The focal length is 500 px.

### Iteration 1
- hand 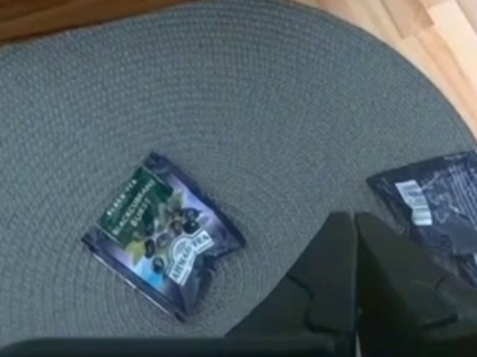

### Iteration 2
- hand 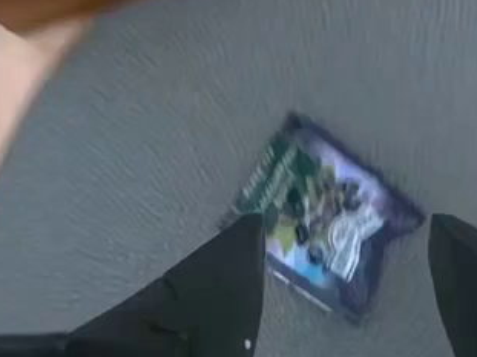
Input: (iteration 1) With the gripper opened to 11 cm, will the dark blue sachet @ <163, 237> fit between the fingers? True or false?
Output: true
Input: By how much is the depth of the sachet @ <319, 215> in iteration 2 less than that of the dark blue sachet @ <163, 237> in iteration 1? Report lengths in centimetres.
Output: 5.1 cm
